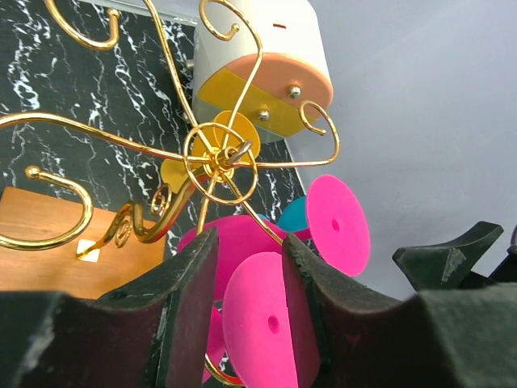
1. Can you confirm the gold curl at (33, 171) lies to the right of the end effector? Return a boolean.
false
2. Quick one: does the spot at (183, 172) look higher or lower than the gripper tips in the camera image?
higher
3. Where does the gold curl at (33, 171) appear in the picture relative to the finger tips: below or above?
above
